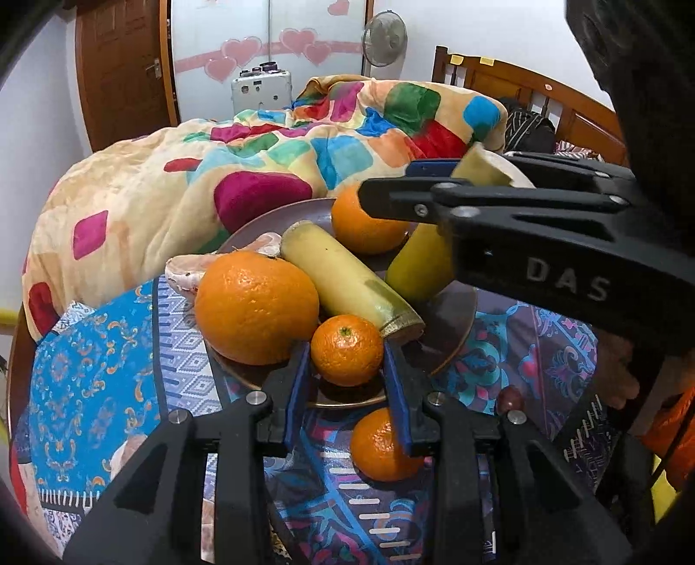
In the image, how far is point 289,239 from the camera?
0.18m

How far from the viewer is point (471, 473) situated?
46 mm

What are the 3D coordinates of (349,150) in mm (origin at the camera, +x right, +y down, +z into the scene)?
(1, -258, 488)

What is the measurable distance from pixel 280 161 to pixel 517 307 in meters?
0.44

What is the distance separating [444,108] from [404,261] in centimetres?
54.9

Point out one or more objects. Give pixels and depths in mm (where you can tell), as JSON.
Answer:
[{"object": "small mandarin", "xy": [347, 350], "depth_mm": 107}, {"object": "brown plate", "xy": [451, 343], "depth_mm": 140}, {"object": "small dark red fruit", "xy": [509, 397], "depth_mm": 124}, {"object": "patterned cloth", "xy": [94, 373]}]

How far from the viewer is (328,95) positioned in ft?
2.54

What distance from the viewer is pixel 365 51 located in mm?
1161

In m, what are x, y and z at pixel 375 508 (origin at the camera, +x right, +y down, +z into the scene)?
(0.013, 0.112, 0.095)

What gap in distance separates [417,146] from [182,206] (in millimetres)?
492

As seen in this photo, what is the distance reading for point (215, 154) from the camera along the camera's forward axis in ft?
1.31

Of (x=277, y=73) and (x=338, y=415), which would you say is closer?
(x=338, y=415)

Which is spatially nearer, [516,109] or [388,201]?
[388,201]

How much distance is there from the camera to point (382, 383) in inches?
4.98

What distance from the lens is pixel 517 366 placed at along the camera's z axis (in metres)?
0.15

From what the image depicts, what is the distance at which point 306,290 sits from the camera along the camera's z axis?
0.13 m

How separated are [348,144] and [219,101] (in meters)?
1.56

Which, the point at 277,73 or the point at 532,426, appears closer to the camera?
the point at 532,426
